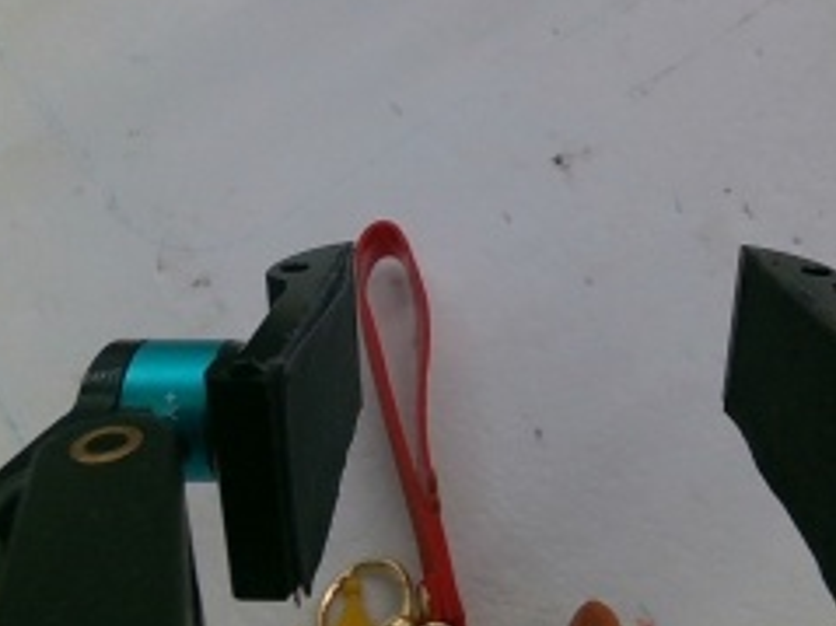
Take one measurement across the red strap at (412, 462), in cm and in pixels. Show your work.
Physical span ≈ 10.4 cm
Opposite edges: (382, 221), (432, 617)
Apparent span = √((432 − 382)² + (617 − 221)²) = 399 px
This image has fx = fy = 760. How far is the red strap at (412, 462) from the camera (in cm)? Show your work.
Distance = focal length × physical span ÷ apparent span = 760 × 10.4 ÷ 399 = 19.8 cm
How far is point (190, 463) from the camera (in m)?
0.077
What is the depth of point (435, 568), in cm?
17.5
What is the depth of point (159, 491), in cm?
6.2
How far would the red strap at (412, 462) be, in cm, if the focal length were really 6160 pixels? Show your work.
Distance = focal length × physical span ÷ apparent span = 6160 × 10.4 ÷ 399 = 160.6 cm
